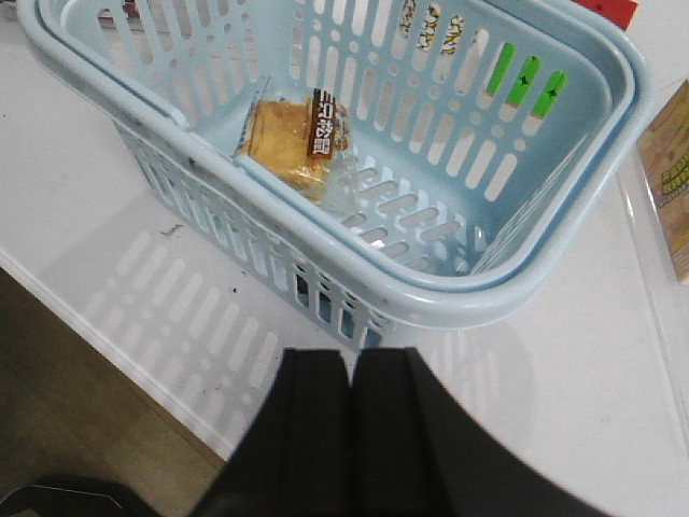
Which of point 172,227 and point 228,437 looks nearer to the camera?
point 228,437

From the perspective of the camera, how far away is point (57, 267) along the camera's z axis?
40.5 cm

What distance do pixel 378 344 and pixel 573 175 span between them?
168 mm

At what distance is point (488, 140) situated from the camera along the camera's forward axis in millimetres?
408

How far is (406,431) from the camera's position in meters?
0.087

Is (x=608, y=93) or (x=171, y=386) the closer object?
(x=608, y=93)

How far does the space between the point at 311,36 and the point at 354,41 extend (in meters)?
0.045

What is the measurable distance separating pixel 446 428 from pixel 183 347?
0.330 metres

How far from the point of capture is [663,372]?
1.334ft

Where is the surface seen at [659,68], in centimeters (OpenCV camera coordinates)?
(35.0, -19.5, 58.7)

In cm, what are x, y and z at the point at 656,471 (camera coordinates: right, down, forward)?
(21.8, 15.6, 37.0)

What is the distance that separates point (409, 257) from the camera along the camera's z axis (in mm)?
428

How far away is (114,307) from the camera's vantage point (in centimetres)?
39.4

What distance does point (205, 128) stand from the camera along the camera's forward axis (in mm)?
463

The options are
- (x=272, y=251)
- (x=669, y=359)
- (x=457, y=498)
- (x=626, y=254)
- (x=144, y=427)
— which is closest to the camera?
(x=457, y=498)

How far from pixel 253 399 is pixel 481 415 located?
0.161 m

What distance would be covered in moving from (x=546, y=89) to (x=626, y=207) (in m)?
0.187

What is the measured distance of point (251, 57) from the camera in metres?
0.474

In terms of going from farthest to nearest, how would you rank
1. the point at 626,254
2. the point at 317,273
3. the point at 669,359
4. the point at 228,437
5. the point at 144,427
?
the point at 144,427
the point at 626,254
the point at 669,359
the point at 228,437
the point at 317,273

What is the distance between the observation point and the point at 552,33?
0.324 metres

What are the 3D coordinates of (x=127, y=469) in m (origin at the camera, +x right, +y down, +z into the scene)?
(-0.414, 0.432, 1.037)

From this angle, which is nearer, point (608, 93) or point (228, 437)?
point (608, 93)

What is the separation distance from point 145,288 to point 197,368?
0.251 ft
